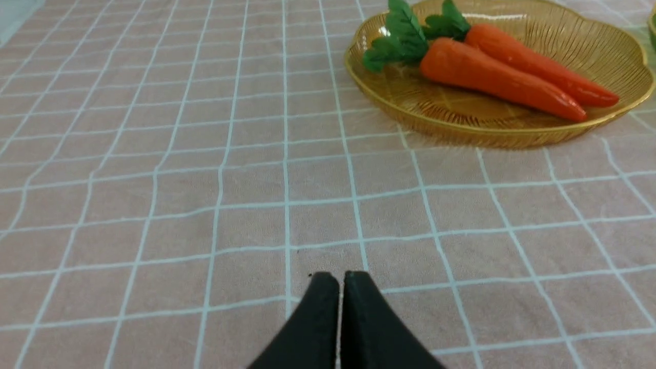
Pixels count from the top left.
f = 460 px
Figure out whether the spot at pixel 546,138 or the spot at pixel 317,42 is nearer the camera.
A. the spot at pixel 546,138 B. the spot at pixel 317,42
Answer: A
What's the z-distance of the spot at pixel 88,83 from the camera?
A. 778 millimetres B. 448 millimetres C. 1351 millimetres D. 258 millimetres
Answer: B
Does the spot at pixel 566,284 or the spot at pixel 115,221 sit farther from the camera?
A. the spot at pixel 566,284 B. the spot at pixel 115,221
Answer: B
Depth reading at the spot at pixel 579,282?
A. 259 millimetres B. 127 millimetres
Answer: A
How far away does the spot at pixel 413,283 sit from the point where this was shot?
A. 796 millimetres B. 1390 millimetres C. 261 millimetres D. 456 millimetres
Answer: C
